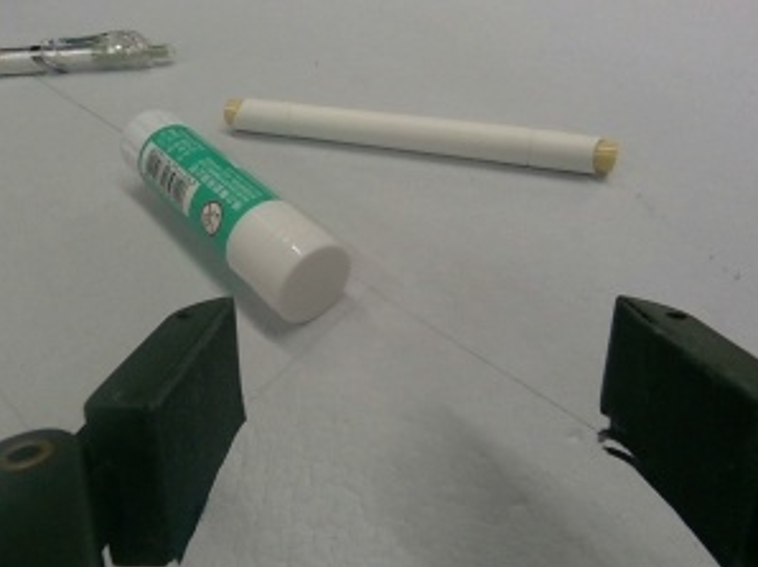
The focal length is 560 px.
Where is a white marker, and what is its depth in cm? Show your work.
Pixel: (540, 148)
Opposite edges: (224, 109), (613, 157)
Size in pixels = √((613 − 224)² + (157 − 109)²) = 392 px
True size ≈ 14.4 cm
Depth = focal length × true size ÷ size in pixels = 560 × 14.4 ÷ 392 = 20.6 cm
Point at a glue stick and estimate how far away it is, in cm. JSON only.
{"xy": [281, 252], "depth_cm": 14.6}
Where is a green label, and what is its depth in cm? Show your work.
Pixel: (189, 171)
Opposite edges: (175, 206), (222, 156)
Size in pixels = √((222 − 175)² + (206 − 156)²) = 69 px
True size ≈ 2.1 cm
Depth = focal length × true size ÷ size in pixels = 560 × 2.1 ÷ 69 = 17.0 cm
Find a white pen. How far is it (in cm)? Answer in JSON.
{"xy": [113, 49], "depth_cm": 25.8}
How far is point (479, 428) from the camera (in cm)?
13.7
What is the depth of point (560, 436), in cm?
13.5
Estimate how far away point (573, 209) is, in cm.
18.4
